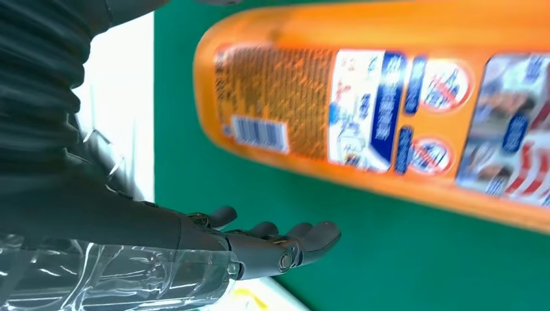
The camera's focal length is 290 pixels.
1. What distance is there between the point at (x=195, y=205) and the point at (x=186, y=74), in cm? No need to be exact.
Straight line: 13 cm.
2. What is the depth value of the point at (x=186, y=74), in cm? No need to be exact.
Approximately 26 cm.
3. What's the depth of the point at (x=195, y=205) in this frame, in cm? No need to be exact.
Its depth is about 29 cm.
